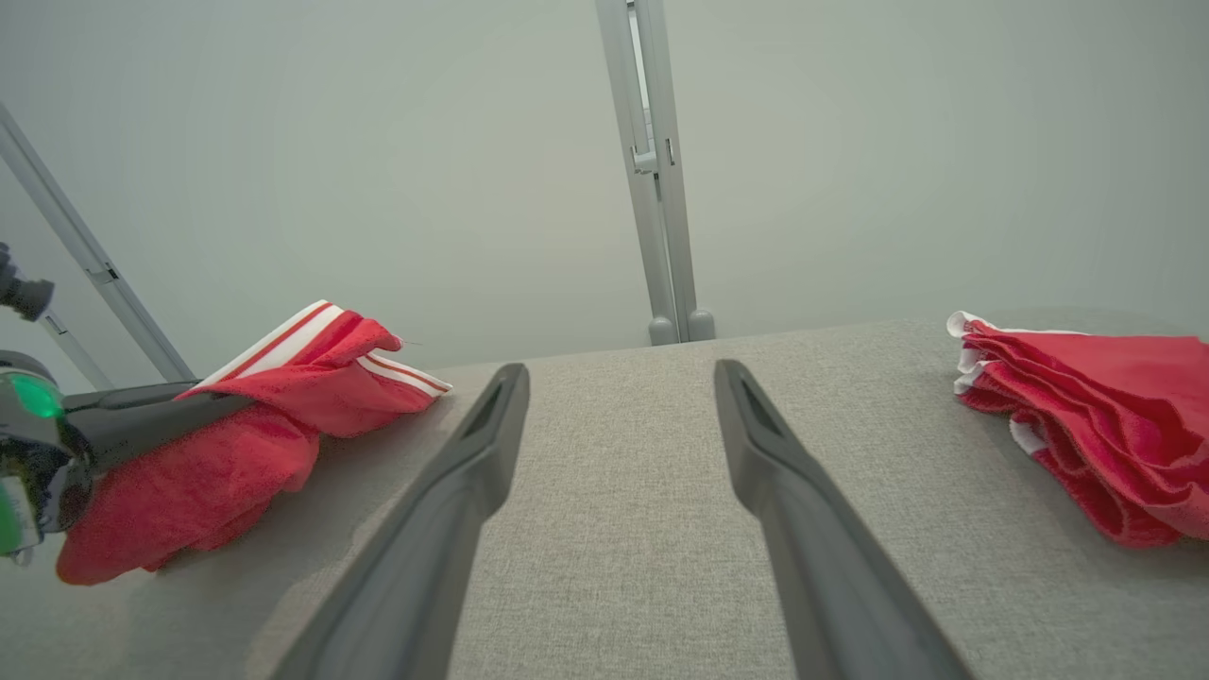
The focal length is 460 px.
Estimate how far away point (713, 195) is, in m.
0.658
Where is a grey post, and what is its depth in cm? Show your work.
Position in the image: (669, 190)
Edge pixels: (625, 174), (681, 165)
Apparent size = √((681 - 625)² + (174 - 165)²) = 57 px
True size ≈ 7.9 cm
Distance from the camera = focal length × true size / apparent size = 460 × 7.9 / 57 = 63.8 cm
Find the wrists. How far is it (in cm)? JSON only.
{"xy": [453, 510], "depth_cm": 7.2}
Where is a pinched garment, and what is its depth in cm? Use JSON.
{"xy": [256, 415], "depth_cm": 25.4}
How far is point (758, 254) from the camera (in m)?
0.693
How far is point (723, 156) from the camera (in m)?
0.630
